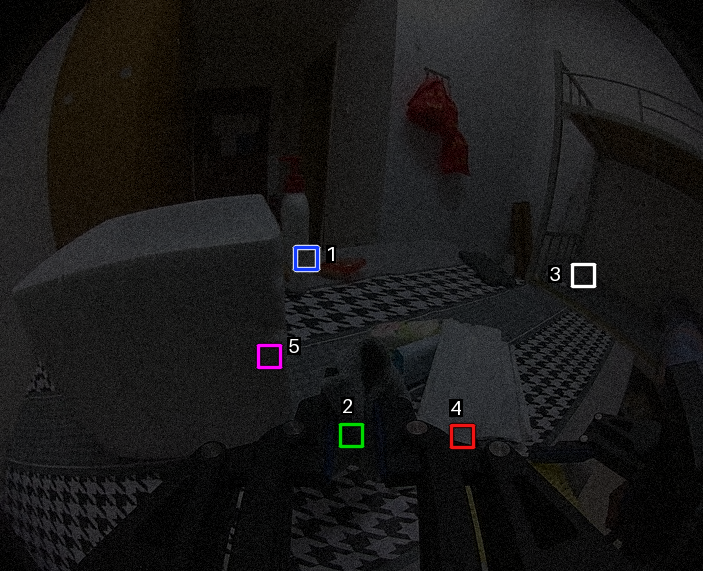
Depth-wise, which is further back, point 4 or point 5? point 4
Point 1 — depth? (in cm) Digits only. 38.3
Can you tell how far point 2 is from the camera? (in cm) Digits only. 9.1
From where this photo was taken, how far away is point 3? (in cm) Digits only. 123.8
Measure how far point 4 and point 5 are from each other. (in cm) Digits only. 15.9
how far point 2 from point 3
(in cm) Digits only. 186.8
